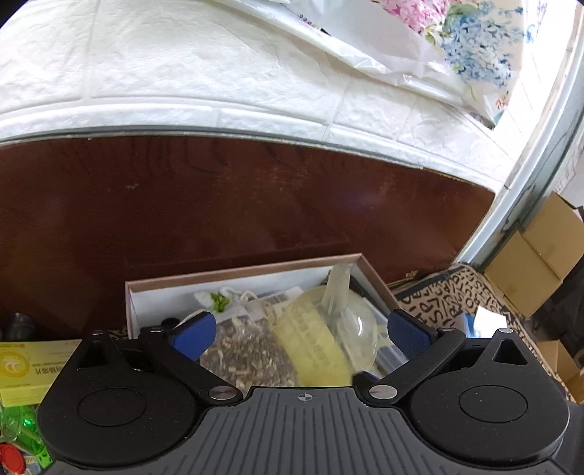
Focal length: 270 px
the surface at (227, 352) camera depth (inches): 6.6
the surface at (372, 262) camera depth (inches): 15.6
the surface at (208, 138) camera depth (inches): 6.4
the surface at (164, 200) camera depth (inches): 6.9
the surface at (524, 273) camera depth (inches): 39.2
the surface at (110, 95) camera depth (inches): 4.8
